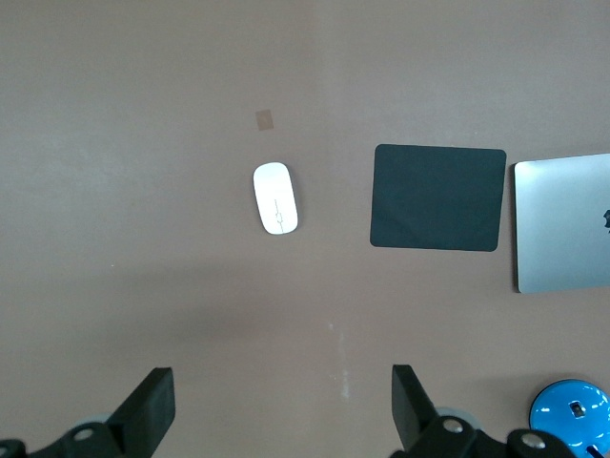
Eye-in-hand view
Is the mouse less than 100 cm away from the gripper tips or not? yes
